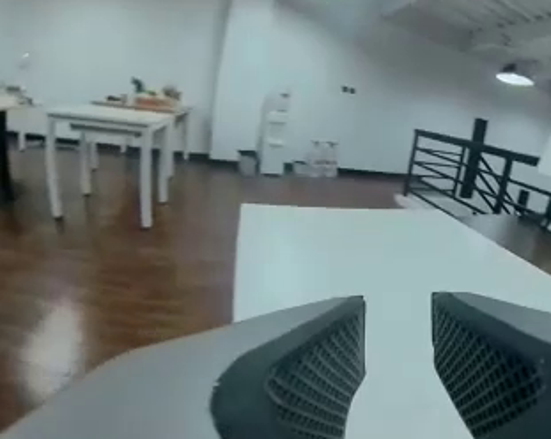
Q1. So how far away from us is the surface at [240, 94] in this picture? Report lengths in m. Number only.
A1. 3.592

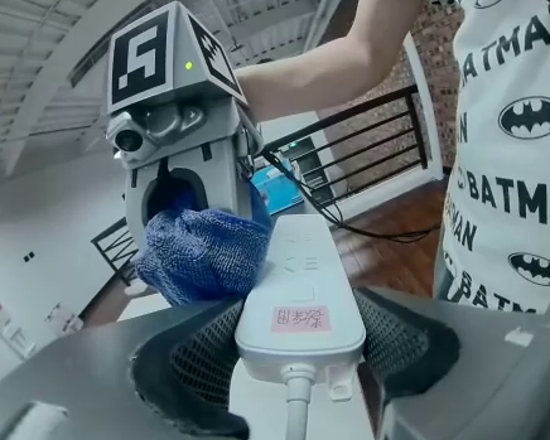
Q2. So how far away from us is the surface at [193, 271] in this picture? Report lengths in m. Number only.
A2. 0.105

